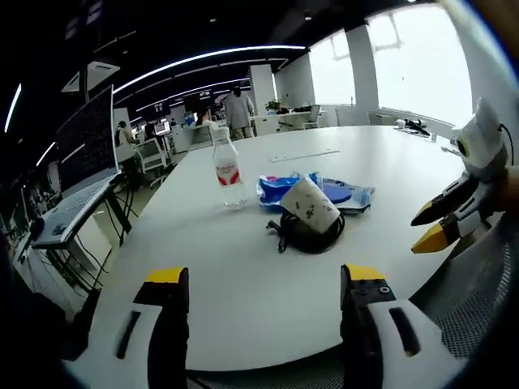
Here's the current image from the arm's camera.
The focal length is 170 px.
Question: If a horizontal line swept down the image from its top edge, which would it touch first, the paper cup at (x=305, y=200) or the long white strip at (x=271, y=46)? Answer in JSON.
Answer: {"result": "the long white strip"}

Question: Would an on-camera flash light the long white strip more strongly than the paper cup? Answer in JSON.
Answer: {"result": "no"}

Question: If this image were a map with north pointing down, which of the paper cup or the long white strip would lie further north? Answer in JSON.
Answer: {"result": "the paper cup"}

